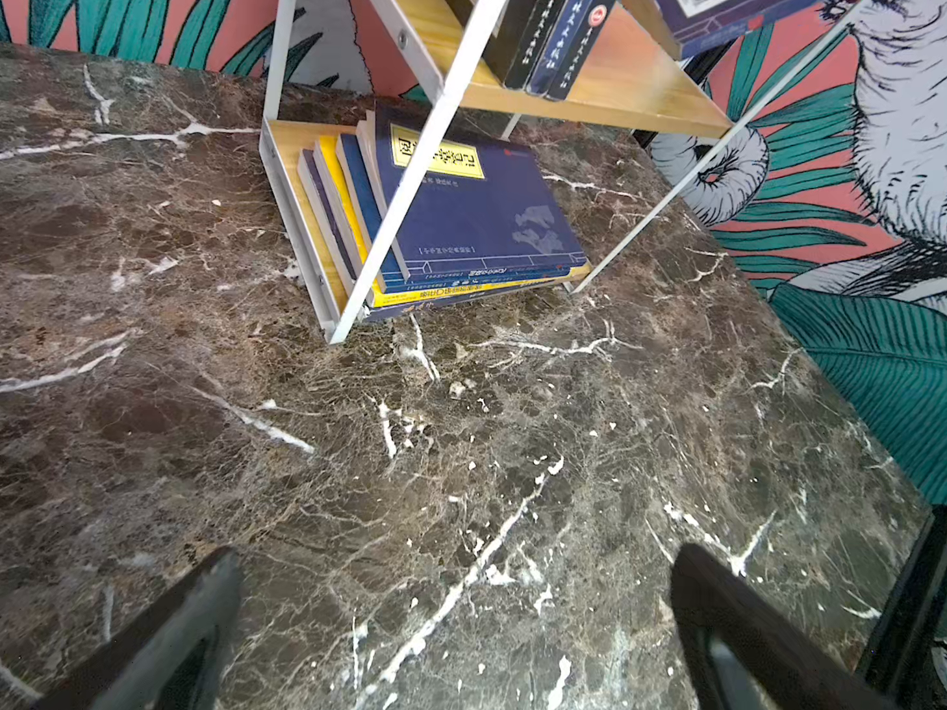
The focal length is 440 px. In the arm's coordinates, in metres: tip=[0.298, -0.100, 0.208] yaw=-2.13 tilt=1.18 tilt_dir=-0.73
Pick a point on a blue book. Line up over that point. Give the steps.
Blue book: at (558, 45)
Where the gripper would land: (306, 649)
Gap right in the image ≈ 0.038 m
Gap up in the image ≈ 0.195 m
Image right, in the arm's axes = (cos(yaw), sin(yaw)) = (cos(-2.13), sin(-2.13)) = (-0.531, -0.848)
Image up, in the arm's axes = (-sin(yaw), cos(yaw)) = (0.848, -0.531)
Move = gap right × image right + gap up × image up = 0.038 × (-0.531, -0.848) + 0.195 × (0.848, -0.531) = (0.145, -0.136) m
New position = tip + move = (0.298, -0.100) + (0.145, -0.136) = (0.443, -0.236) m
Length of the move = √(0.145² + (-0.136)²) = 0.199 m
Lined up before the move (within 0.02 m)? 0.199 ≥ 0.02, so no
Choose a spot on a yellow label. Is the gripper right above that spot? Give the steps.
Yellow label: at (454, 159)
Where the gripper would land: (306, 649)
Gap right in the image ≈ 0.046 m
Gap up in the image ≈ 0.312 m
Image right, in the arm's axes = (cos(yaw), sin(yaw)) = (cos(-2.13), sin(-2.13)) = (-0.531, -0.848)
Image up, in the arm's axes = (-sin(yaw), cos(yaw)) = (0.848, -0.531)
Move = gap right × image right + gap up × image up = 0.046 × (-0.531, -0.848) + 0.312 × (0.848, -0.531) = (0.240, -0.205) m
New position = tip + move = (0.298, -0.100) + (0.240, -0.205) = (0.538, -0.305) m
Length of the move = √(0.240² + (-0.205)²) = 0.316 m
Lined up (within 0.02 m)? 0.316 ≥ 0.02, so no
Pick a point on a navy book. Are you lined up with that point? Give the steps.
Navy book: at (485, 221)
Where the gripper would land: (306, 649)
Gap right in the image ≈ 0.078 m
Gap up in the image ≈ 0.264 m
Image right, in the arm's axes = (cos(yaw), sin(yaw)) = (cos(-2.13), sin(-2.13)) = (-0.531, -0.848)
Image up, in the arm's axes = (-sin(yaw), cos(yaw)) = (0.848, -0.531)
Move = gap right × image right + gap up × image up = 0.078 × (-0.531, -0.848) + 0.264 × (0.848, -0.531) = (0.182, -0.206) m
New position = tip + move = (0.298, -0.100) + (0.182, -0.206) = (0.480, -0.306) m
Length of the move = √(0.182² + (-0.206)²) = 0.275 m
Lined up (within 0.02 m)? 0.275 ≥ 0.02, so no
